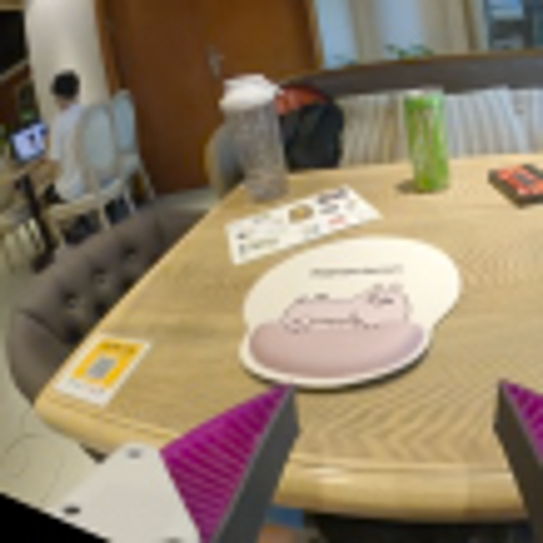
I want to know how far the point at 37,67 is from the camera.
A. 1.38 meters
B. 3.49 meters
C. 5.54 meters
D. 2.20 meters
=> B.
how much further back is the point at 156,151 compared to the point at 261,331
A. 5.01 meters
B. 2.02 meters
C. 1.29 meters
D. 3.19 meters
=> D.
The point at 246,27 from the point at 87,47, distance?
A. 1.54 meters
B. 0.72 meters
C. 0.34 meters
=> A.
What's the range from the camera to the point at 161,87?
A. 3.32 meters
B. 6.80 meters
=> A.
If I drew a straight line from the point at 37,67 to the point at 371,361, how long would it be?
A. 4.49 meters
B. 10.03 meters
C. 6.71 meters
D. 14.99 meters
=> A.
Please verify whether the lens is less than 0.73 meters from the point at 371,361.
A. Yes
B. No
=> A.
